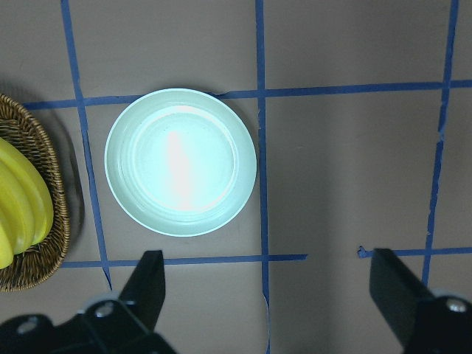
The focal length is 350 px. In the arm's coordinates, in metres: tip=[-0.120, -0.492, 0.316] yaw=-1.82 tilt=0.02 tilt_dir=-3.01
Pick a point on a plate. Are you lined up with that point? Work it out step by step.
Plate: pixel (181, 164)
Where the gripper would land: (253, 153)
Error right in the image ≈ -0.098 m
Error up in the image ≈ -0.016 m
Image right, in the arm's axes = (cos(yaw), sin(yaw)) = (cos(-1.82), sin(-1.82)) = (-0.247, -0.969)
Image up, in the arm's axes = (-sin(yaw), cos(yaw)) = (0.969, -0.247)
Move = error right × image right + error up × image up = -0.098 × (-0.247, -0.969) + (-0.016) × (0.969, -0.247) = (0.009, 0.099) m
New position = tip + move = (-0.120, -0.492) + (0.009, 0.099) = (-0.111, -0.393) m
Distance to move = √(0.009² + 0.099²) = 0.099 m
Lined up (within 0.02 m)? 0.099 ≥ 0.02, so no
